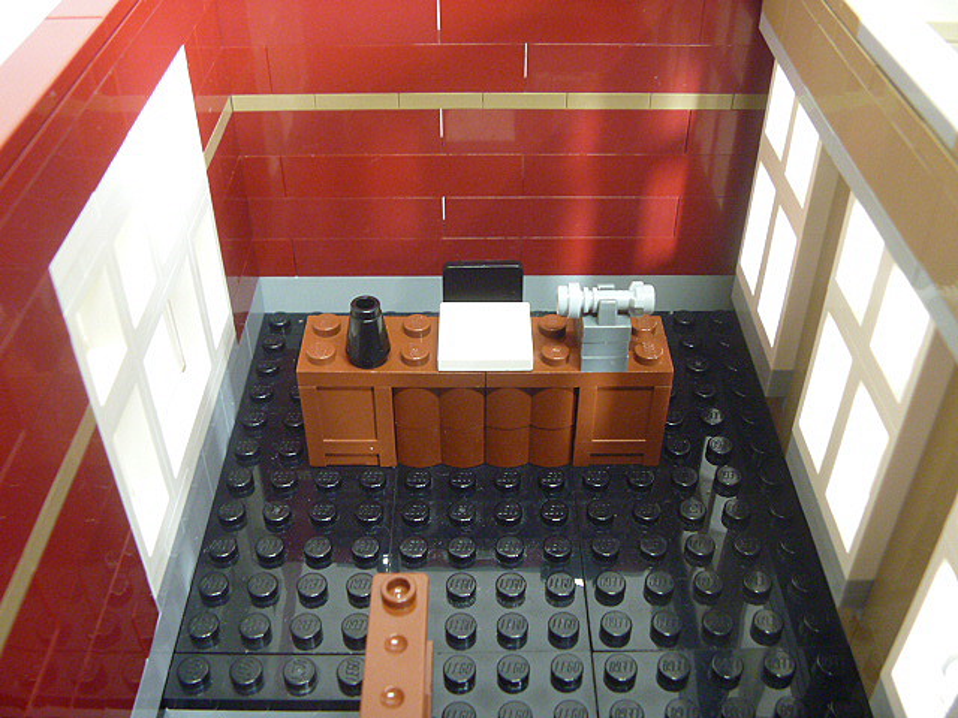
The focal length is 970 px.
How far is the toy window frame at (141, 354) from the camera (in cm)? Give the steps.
Endpoints: (181, 49), (154, 595)
Actual span ~ 8.4 cm
Span in the image = sqrt((181 - 154)**2 + (595 - 49)**2) = 547 px
Depth = focal length * actual span / span in the image = 970 * 8.4 / 547 = 14.9 cm
